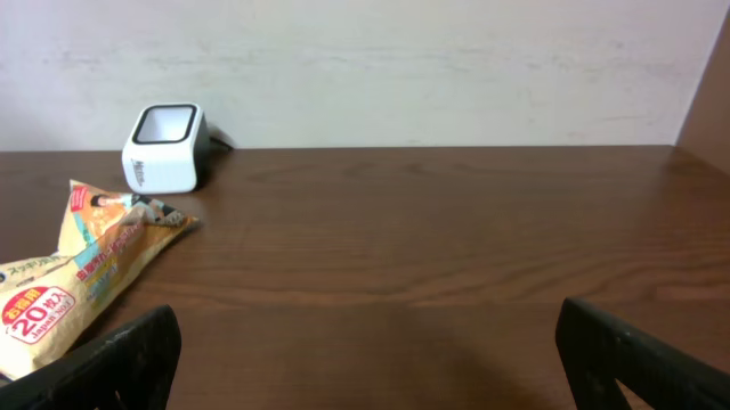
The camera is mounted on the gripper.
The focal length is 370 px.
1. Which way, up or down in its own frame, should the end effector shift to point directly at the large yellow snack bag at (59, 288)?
Shift down.
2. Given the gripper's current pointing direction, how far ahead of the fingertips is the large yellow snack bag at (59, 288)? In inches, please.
5.6 inches from the fingertips.
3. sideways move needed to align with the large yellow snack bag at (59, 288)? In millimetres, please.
Just about 219 millimetres left.
